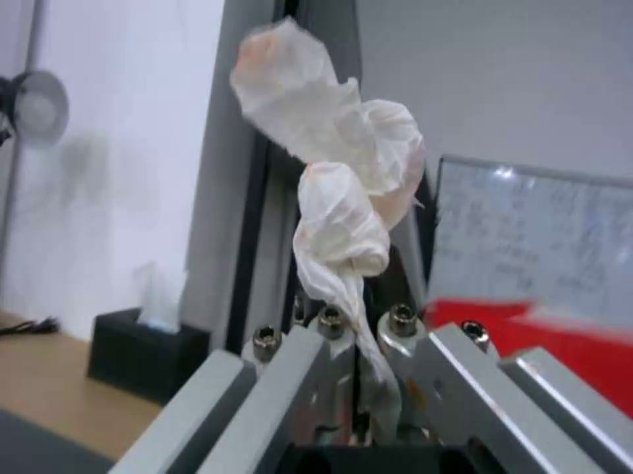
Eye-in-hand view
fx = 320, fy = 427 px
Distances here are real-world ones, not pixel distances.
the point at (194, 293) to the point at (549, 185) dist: 251cm
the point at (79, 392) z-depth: 59cm
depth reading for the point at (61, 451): 45cm
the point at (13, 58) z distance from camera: 83cm
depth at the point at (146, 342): 63cm
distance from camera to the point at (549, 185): 230cm
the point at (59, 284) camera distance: 80cm
